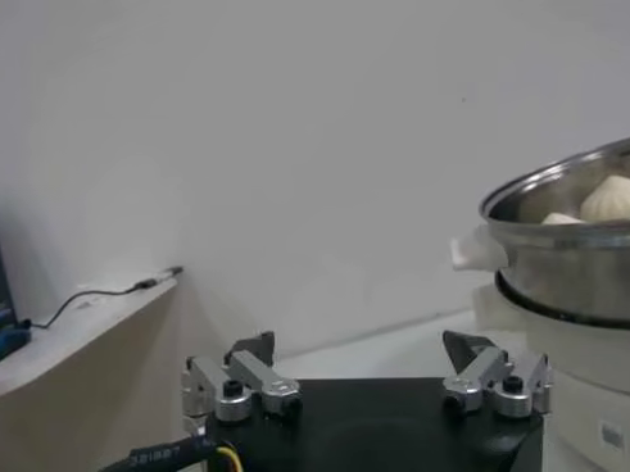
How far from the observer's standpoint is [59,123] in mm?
752

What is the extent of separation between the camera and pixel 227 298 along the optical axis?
30.04 inches

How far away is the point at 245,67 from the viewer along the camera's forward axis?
67.4 centimetres

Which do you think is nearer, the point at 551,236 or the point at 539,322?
the point at 551,236

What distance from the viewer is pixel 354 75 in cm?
64.6

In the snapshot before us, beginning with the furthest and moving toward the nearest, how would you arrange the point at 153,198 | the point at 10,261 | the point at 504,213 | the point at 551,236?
the point at 10,261, the point at 153,198, the point at 504,213, the point at 551,236

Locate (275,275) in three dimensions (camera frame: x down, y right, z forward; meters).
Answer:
(0.068, -0.068, 0.738)

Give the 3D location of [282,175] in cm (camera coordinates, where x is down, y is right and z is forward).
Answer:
(-10.0, -5.2, 70.0)

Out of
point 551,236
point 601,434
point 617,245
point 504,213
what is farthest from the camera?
point 504,213

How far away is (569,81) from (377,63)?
280 millimetres

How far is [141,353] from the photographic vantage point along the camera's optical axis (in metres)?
0.818

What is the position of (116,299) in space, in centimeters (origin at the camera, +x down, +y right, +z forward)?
(10.4, -32.4, 70.3)

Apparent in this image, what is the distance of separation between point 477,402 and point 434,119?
557 mm

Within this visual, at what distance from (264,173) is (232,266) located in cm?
17.3

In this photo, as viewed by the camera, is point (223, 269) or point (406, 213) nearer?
point (406, 213)

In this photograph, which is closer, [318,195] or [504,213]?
[504,213]

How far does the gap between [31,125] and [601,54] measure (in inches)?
36.44

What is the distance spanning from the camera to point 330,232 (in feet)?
2.315

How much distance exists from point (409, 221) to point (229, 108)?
13.62 inches

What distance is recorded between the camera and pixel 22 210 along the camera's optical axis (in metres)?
0.802

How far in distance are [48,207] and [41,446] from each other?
1.706 ft

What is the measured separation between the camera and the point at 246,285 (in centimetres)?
75.2

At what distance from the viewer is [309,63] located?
2.149 feet
